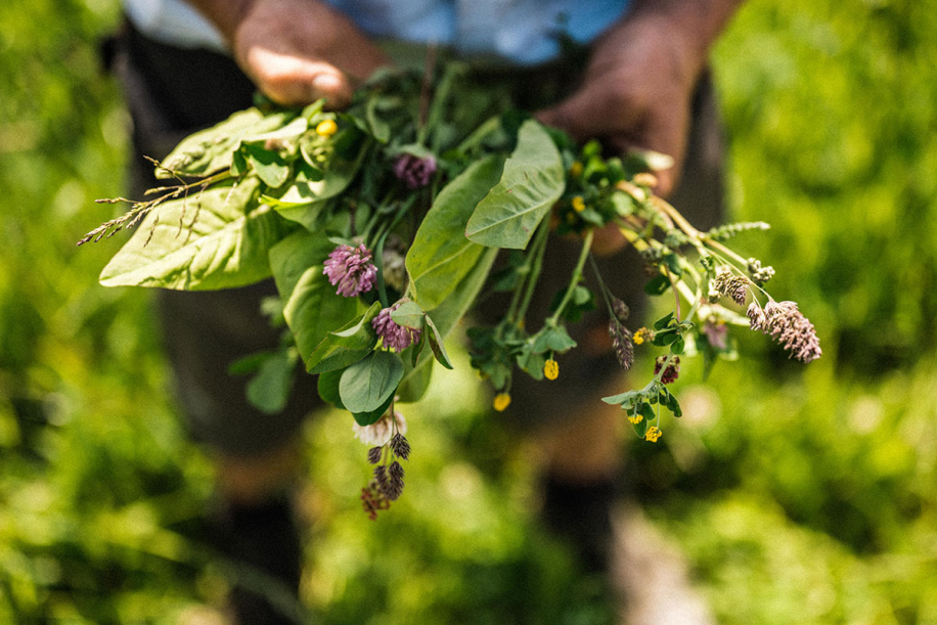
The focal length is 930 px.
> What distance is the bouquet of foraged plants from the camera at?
The bouquet of foraged plants has a depth from the camera of 47.4 centimetres.
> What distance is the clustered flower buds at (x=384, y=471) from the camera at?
The clustered flower buds at (x=384, y=471) has a depth from the camera of 46.2 centimetres.
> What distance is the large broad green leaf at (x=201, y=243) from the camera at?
The large broad green leaf at (x=201, y=243) has a depth from the camera of 49.8 centimetres.
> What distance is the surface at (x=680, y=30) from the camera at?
The surface at (x=680, y=30) has a depth from the camera of 68.7 centimetres.
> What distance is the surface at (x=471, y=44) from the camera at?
The surface at (x=471, y=44) has a depth from the camera of 67.4 centimetres.
